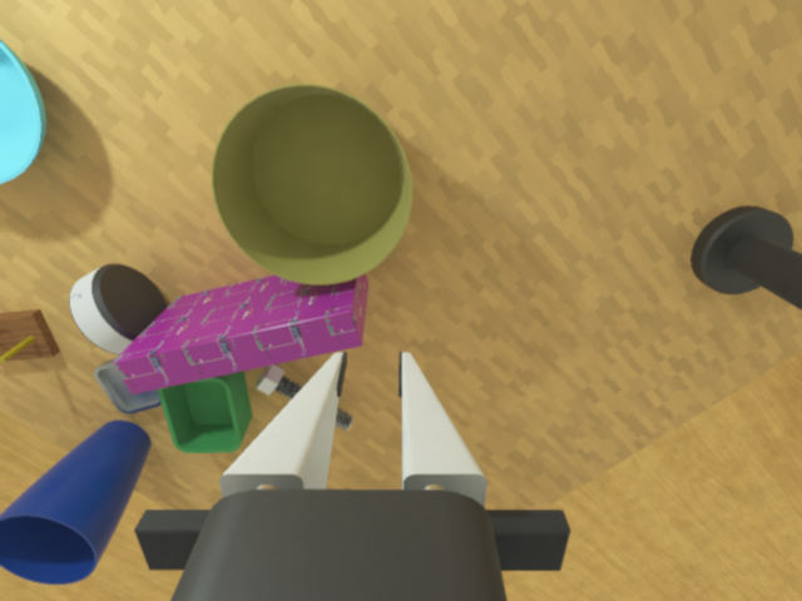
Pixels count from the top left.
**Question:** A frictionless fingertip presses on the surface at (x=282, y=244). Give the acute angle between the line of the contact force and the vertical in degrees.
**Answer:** approximately 85°

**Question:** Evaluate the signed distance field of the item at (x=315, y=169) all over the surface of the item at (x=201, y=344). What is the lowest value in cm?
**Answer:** approximately 1.0 centimeters

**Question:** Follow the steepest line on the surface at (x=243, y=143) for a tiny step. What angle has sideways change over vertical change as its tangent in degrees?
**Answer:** approximately 5°

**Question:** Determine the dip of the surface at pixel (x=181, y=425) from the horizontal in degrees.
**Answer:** approximately 90°

